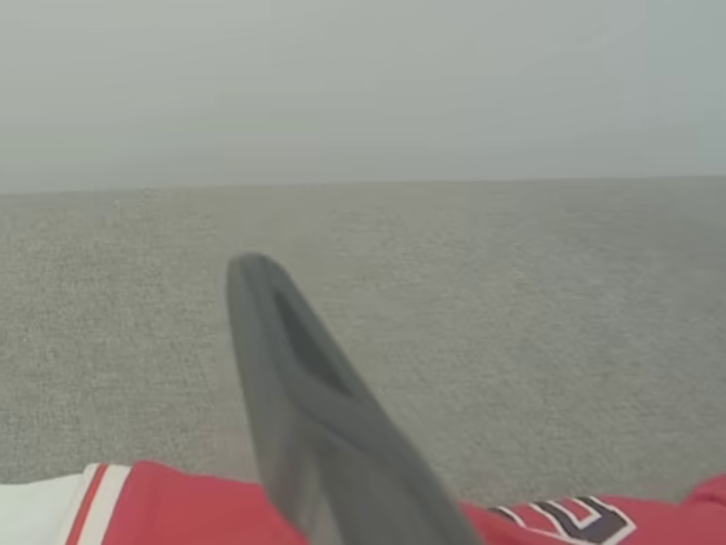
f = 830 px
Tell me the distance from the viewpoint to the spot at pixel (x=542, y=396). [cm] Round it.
37 cm.
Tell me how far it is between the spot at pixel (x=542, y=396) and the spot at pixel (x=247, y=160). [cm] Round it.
37 cm.
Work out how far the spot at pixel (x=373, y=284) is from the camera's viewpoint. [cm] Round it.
42 cm.
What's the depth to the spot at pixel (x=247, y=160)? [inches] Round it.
27 in.
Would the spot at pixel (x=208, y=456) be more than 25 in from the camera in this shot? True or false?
False.
